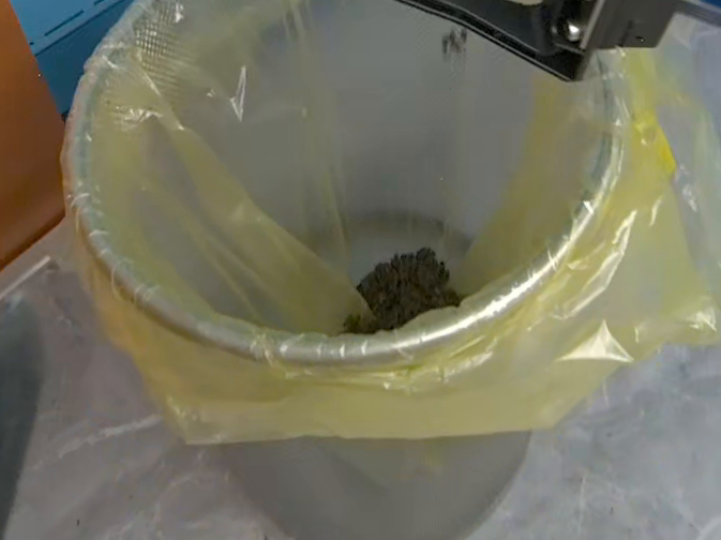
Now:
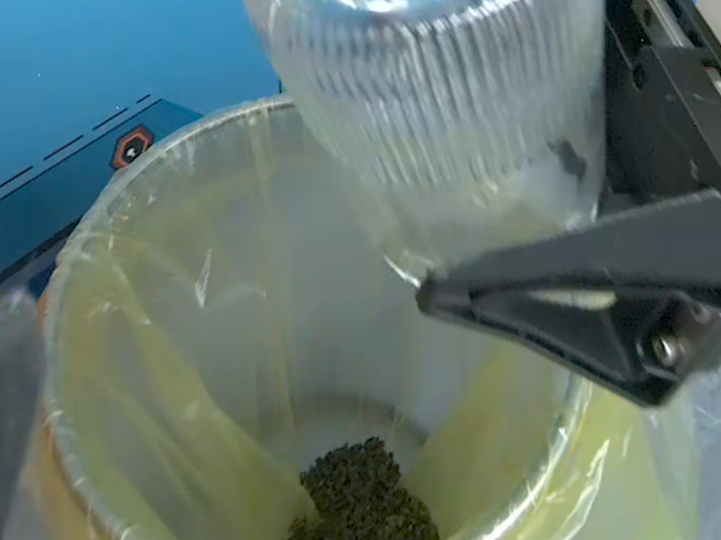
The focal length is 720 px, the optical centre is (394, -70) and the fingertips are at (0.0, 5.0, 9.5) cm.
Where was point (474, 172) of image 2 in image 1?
out of view
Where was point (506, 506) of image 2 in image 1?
[525, 270]
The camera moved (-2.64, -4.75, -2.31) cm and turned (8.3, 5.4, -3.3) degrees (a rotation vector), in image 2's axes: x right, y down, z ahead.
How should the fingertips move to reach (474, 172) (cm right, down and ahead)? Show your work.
In image 1: out of view, so can't triangulate
Depth ≈ 16.2 cm
Right of the camera ≈ 1.8 cm
Down from the camera ≈ 5.1 cm
From the fingertips = (right, down, depth) - fingertips = (1.8, 5.1, 16.2) - (0.0, 5.0, 9.5) = (1.8, 0.1, 6.7) cm
If I closed now, would that point be between the fingertips? no
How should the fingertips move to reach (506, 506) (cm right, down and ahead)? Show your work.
In image 1: (525, 270)
Lens distortion: small, but non-square pixels can throw off triangulation
Depth ≈ 27.4 cm
Right of the camera ≈ 4.3 cm
Down from the camera ≈ 20.5 cm
From the fingertips = (right, down, depth) - fingertips = (4.3, 20.5, 27.4) - (0.0, 5.0, 9.5) = (4.3, 15.5, 17.9) cm
If I closed now, would that point be between the fingertips? no
